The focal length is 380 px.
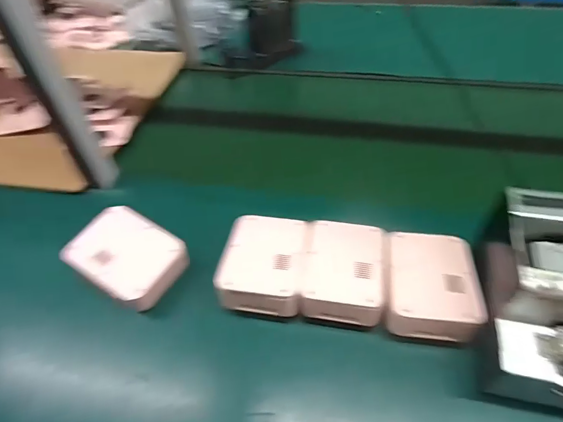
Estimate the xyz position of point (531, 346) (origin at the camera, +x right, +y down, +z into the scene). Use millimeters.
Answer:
(248, 135, 371)

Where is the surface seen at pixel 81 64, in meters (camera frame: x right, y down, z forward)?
(-0.438, -0.321, 0.839)

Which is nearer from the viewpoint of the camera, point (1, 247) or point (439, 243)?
point (439, 243)

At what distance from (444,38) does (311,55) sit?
49.4 cm

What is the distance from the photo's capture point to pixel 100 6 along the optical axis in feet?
3.87

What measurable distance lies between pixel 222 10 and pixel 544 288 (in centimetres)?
102.3

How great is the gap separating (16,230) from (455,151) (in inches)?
27.10

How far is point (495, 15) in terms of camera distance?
1041mm

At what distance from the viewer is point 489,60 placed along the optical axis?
1.09m

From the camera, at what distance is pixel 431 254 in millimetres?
469

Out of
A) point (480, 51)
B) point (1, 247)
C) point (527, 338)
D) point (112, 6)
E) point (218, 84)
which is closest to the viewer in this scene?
point (527, 338)

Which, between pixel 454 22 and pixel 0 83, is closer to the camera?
pixel 0 83

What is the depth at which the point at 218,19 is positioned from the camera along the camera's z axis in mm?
982

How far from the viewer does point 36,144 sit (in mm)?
712

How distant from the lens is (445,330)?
418 millimetres

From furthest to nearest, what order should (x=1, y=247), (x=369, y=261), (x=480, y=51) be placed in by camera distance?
1. (x=480, y=51)
2. (x=1, y=247)
3. (x=369, y=261)

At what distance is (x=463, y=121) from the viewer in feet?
2.62

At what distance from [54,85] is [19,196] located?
0.22 meters

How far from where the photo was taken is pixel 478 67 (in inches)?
43.13

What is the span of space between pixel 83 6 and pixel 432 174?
3.824 ft

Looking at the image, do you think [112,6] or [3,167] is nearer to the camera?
[3,167]

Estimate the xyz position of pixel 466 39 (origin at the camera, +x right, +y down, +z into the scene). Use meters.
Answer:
(0.535, -0.494, 1.084)

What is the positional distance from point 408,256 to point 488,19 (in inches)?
36.34
